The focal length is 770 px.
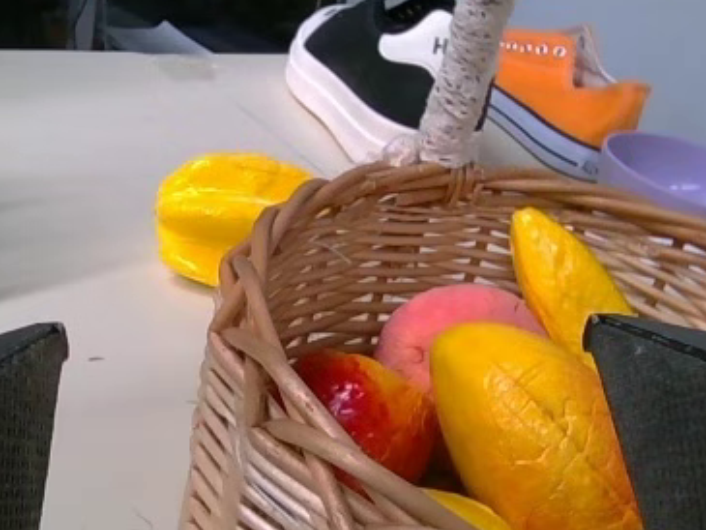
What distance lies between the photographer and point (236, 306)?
188mm

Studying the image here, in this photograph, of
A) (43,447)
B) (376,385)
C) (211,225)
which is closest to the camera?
(43,447)

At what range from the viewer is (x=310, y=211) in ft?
0.792

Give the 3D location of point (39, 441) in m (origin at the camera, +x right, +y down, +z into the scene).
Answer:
(-0.037, 0.021, 0.085)

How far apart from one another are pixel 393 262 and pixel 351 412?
0.252 ft

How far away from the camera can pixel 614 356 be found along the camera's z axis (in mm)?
101

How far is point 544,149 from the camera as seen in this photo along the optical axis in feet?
1.986

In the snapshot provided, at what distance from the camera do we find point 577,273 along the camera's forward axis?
0.273 meters

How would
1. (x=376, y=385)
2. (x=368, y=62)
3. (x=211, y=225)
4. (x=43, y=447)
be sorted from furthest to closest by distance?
1. (x=368, y=62)
2. (x=211, y=225)
3. (x=376, y=385)
4. (x=43, y=447)

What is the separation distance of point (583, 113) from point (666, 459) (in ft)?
1.834

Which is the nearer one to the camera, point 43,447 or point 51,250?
point 43,447

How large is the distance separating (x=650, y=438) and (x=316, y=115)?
0.513 metres

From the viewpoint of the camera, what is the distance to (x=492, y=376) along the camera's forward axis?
210 mm

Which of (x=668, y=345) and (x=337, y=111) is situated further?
(x=337, y=111)

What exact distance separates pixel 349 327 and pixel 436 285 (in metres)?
0.041

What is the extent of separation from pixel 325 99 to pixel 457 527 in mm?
461

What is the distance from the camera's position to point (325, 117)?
1.854 feet

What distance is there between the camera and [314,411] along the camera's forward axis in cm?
15.1

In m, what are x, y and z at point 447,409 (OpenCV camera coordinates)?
(0.027, 0.041, 0.220)

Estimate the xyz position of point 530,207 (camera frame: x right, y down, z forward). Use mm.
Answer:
(63, -20, 285)

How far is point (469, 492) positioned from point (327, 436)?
8.3cm

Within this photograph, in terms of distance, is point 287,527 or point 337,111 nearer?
point 287,527

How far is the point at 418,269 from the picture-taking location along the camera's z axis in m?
0.294
